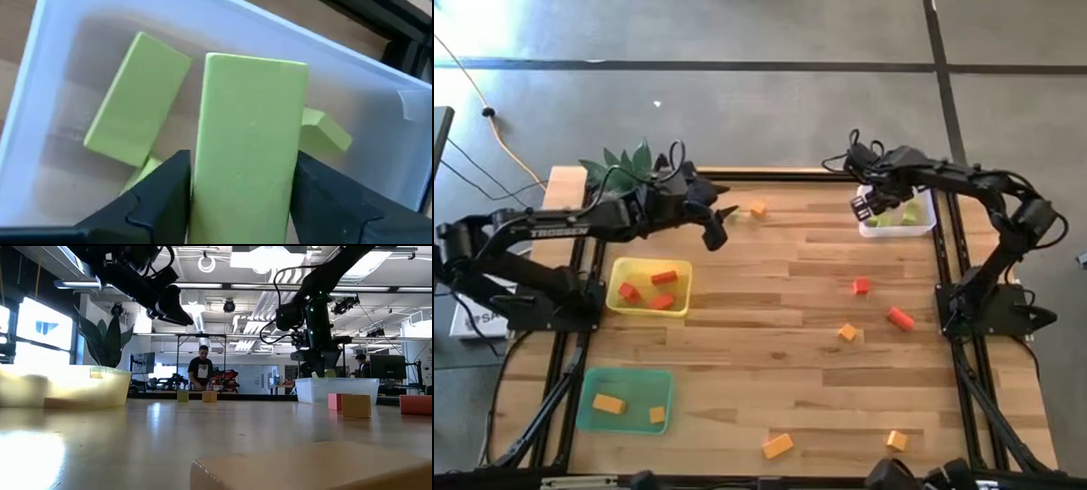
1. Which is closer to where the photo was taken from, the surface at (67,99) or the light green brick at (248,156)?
The light green brick at (248,156)
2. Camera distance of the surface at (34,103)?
About 5.8 inches
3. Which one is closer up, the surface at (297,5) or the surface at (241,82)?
The surface at (241,82)
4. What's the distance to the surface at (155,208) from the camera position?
About 2.6 inches
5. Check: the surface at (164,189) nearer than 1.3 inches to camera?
No
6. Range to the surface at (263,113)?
About 3.5 inches
